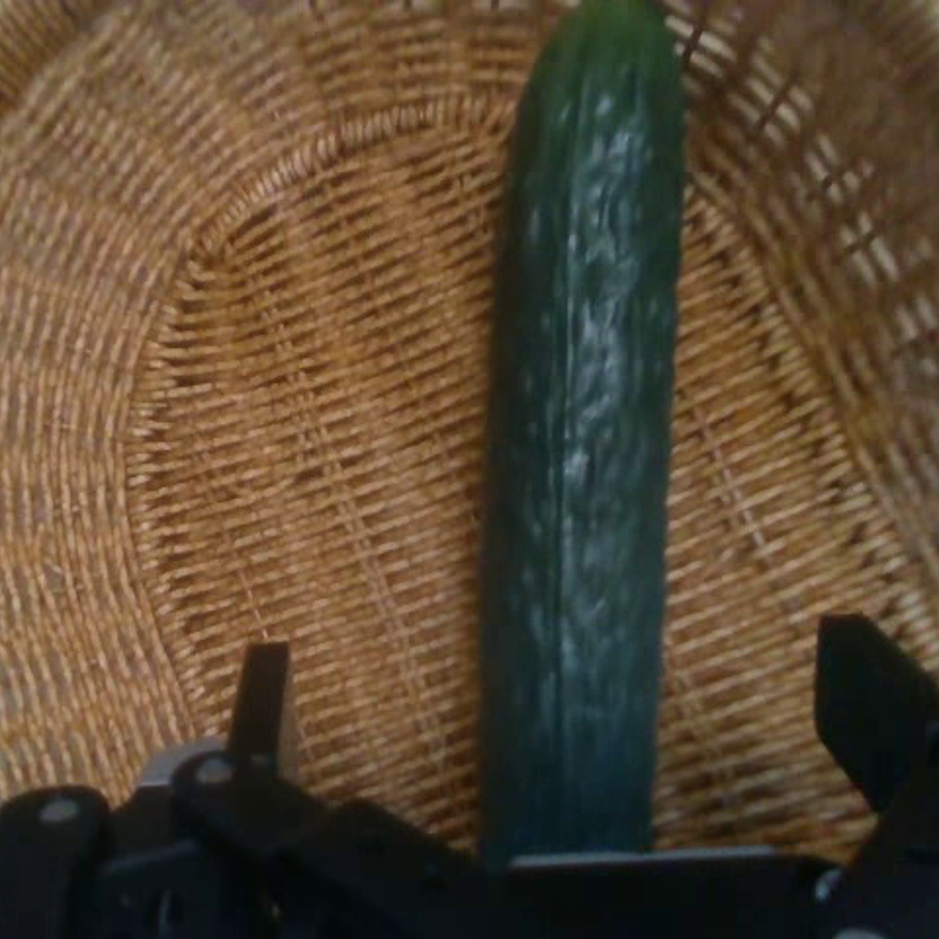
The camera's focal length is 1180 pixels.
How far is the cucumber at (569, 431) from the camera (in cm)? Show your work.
Real size ~ 3.7 cm
Opposite edges: (488, 428), (672, 437)
Size in pixels = sqrt((672 - 488)**2 + (437 - 428)**2) = 184 px
Depth = focal length * real size / size in pixels = 1180 * 3.7 / 184 = 23.7 cm
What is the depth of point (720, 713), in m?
0.26
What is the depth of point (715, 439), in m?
0.26
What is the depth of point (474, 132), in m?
0.28
